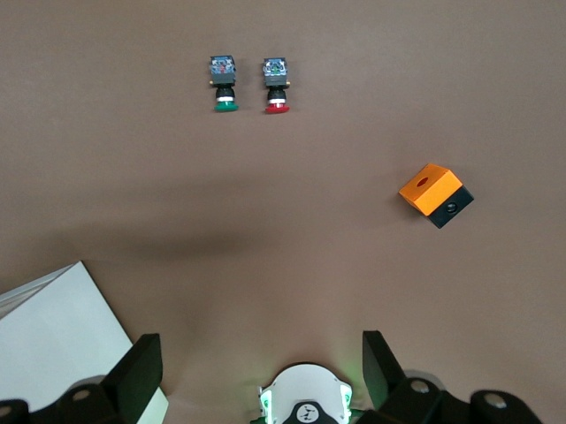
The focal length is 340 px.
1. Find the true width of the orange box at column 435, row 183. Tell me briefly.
About 0.074 m.
